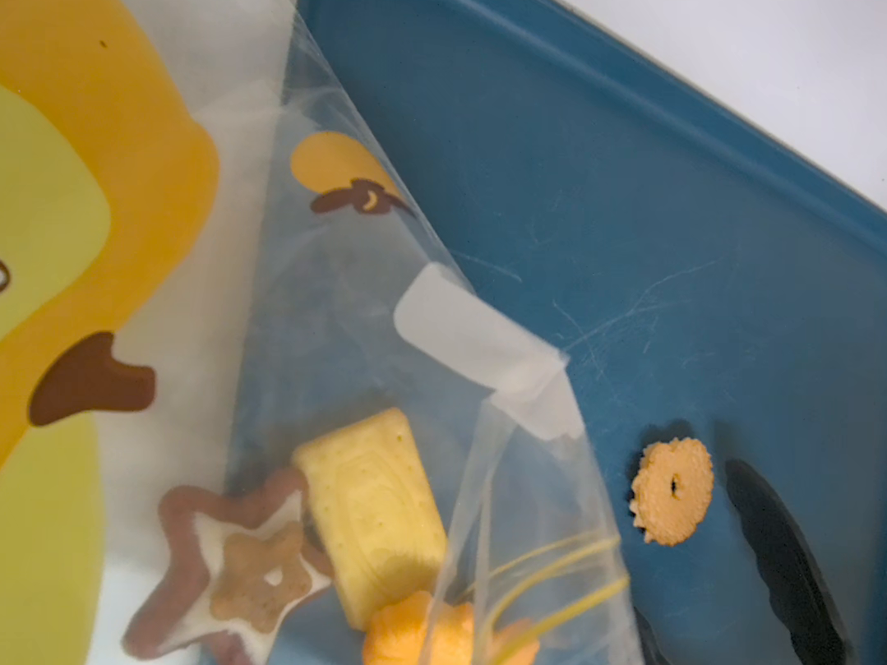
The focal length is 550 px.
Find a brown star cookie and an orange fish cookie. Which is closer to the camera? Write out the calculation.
Brown star cookie: at (246, 567), depth ≈ 13.6 cm
Orange fish cookie: at (673, 485), depth ≈ 23.2 cm
Compare the depths: 13.6 < 23.2
Closer to the camera: brown star cookie
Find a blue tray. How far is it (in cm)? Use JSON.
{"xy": [745, 307], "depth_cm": 24.6}
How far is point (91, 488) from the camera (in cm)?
12.4
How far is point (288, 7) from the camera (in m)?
0.151
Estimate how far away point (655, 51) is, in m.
0.219
